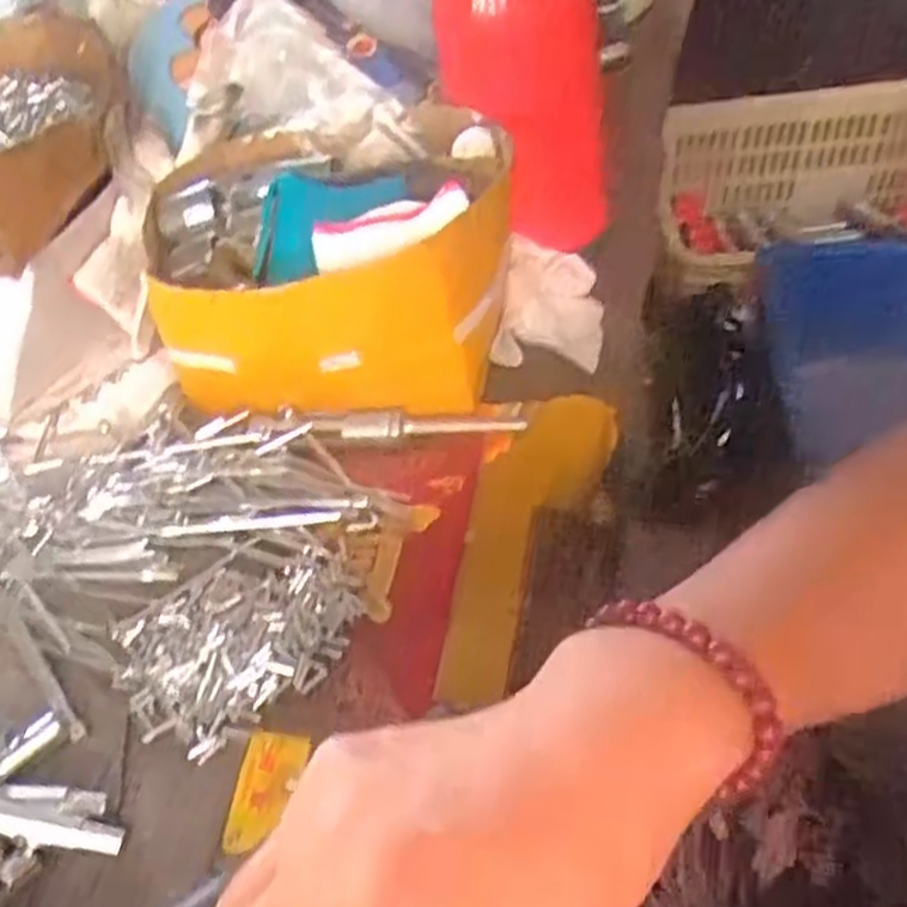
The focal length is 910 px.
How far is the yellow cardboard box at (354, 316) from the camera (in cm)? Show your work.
Edge pixels: (148, 272), (506, 270)
Actual size ≈ 17.8 cm
Apparent size = √((506 - 148)² + (272 - 270)²) = 358 px
Depth = focal length · actual size / apparent size = 910 · 17.8 / 358 = 45.2 cm
